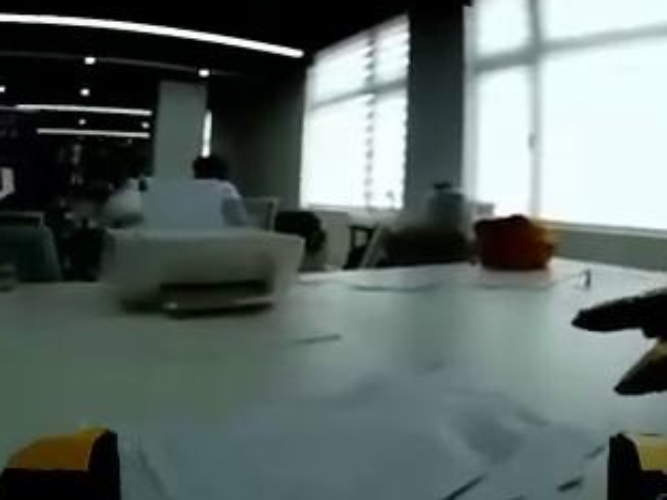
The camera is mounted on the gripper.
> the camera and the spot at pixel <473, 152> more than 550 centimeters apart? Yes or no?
no
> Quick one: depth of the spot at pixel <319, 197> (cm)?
about 479.2 centimeters
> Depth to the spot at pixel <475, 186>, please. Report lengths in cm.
about 305.4 centimeters
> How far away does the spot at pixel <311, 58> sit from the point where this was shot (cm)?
about 482.2 centimeters
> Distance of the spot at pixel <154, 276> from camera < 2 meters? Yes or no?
yes
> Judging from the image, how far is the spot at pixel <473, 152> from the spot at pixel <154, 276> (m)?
about 2.661 meters
